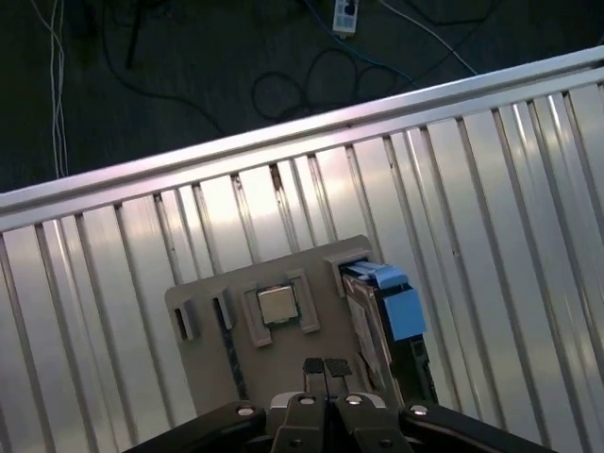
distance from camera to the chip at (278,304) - 0.351 m.
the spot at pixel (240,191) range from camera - 0.381 m.
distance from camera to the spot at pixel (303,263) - 0.366 m.
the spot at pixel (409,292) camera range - 0.218 m.
